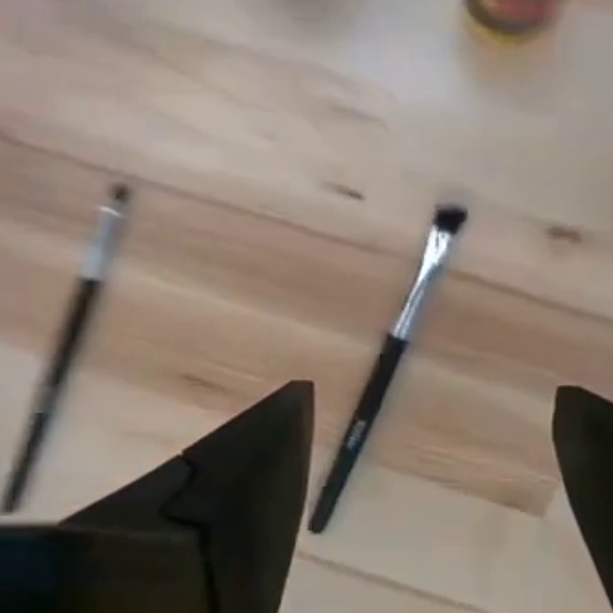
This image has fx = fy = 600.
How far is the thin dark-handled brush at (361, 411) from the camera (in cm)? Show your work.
Physical span ≈ 13.6 cm
Opposite edges: (308, 530), (455, 204)
Apparent span = √((455 − 308)² + (530 − 204)²) = 358 px
Depth = focal length × physical span / apparent span = 600 × 13.6 / 358 = 22.8 cm
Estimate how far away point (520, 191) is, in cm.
20.8
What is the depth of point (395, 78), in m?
0.206
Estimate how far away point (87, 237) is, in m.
0.223
